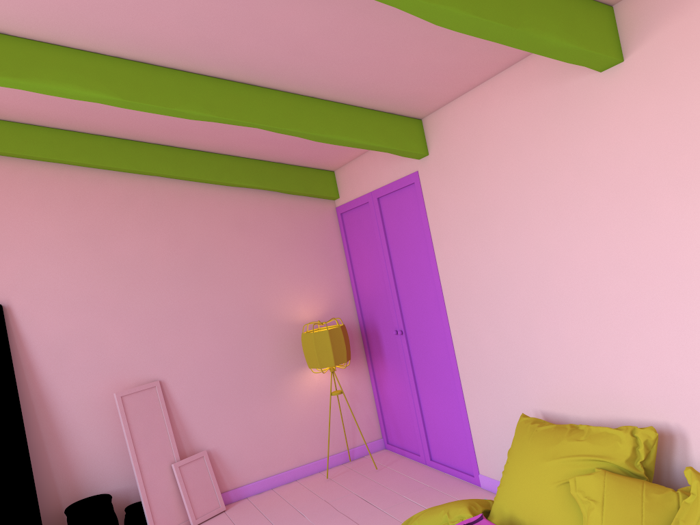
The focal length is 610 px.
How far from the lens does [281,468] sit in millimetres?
5883

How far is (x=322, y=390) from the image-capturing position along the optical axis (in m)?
6.12

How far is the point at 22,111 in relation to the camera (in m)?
4.79

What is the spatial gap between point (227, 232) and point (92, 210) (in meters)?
1.21

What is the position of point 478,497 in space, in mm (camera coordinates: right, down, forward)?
(987, 1750, 4643)

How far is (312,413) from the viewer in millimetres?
6059

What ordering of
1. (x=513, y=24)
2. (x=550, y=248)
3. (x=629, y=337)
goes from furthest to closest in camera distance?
(x=550, y=248)
(x=629, y=337)
(x=513, y=24)

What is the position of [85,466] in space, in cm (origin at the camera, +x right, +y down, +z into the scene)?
(-226, 169, 519)

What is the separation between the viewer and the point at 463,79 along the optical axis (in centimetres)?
391

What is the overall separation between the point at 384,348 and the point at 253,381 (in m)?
1.31

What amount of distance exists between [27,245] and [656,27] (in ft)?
15.9

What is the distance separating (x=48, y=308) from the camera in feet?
17.0

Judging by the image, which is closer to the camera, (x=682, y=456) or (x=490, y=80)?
(x=682, y=456)

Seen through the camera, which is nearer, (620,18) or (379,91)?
(620,18)

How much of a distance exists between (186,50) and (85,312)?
2.69 m

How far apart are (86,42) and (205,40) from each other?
2.39 feet

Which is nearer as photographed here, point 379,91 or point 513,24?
point 513,24

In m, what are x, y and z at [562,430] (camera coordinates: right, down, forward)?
(1.22, 0.92, 3.48)

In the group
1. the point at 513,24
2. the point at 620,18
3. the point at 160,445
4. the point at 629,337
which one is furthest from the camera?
the point at 160,445

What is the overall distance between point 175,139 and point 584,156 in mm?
3541

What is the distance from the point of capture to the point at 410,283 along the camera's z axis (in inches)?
208

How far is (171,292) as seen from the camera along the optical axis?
18.4 feet

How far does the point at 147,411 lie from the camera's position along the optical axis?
5321 millimetres
